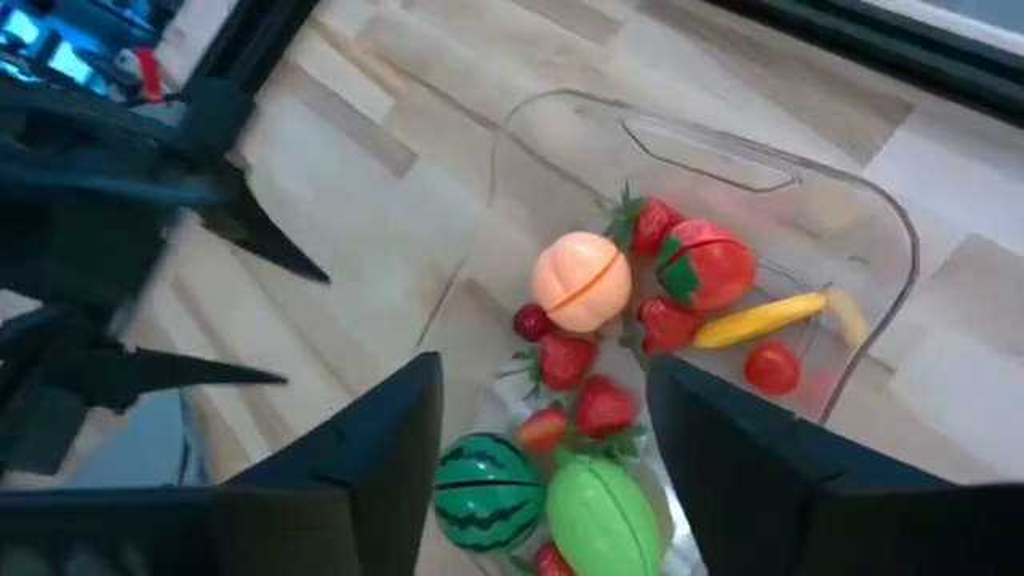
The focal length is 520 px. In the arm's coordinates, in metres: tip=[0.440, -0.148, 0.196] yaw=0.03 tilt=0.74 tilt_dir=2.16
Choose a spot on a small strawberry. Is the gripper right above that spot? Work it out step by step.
Small strawberry: at (669, 320)
Where the gripper would land: (689, 402)
Offset right in the image ~ -0.003 m
Offset up in the image ~ 0.040 m
Image right, in the arm's axes = (cos(yaw), sin(yaw)) = (cos(0.03), sin(0.03)) = (1.000, 0.030)
Image up, in the arm's axes = (-sin(yaw), cos(yaw)) = (-0.030, 1.000)
Move = offset right * image right + offset up * image up = -0.003 * (1.000, 0.030) + 0.040 * (-0.030, 1.000) = (-0.004, 0.040) m
Goal = tip + move = (0.440, -0.148) + (-0.004, 0.040) = (0.436, -0.108) m
Distance to move = sqrt((-0.004)**2 + 0.040**2) = 0.040 m
Lined up (within 0.02 m)? 0.040 >= 0.02, so no
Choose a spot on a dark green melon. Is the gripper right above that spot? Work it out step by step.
Dark green melon: at (488, 487)
Where the gripper would land: (689, 402)
Offset right in the image ~ -0.089 m
Offset up in the image ~ -0.041 m
Image right, in the arm's axes = (cos(yaw), sin(yaw)) = (cos(0.03), sin(0.03)) = (1.000, 0.030)
Image up, in the arm's axes = (-sin(yaw), cos(yaw)) = (-0.030, 1.000)
Move = offset right * image right + offset up * image up = -0.089 * (1.000, 0.030) + (-0.041) * (-0.030, 1.000) = (-0.088, -0.044) m
Goal = tip + move = (0.440, -0.148) + (-0.088, -0.044) = (0.352, -0.192) m
Distance to move = sqrt((-0.088)**2 + (-0.044)**2) = 0.098 m
Lined up (within 0.02 m)? 0.098 >= 0.02, so no
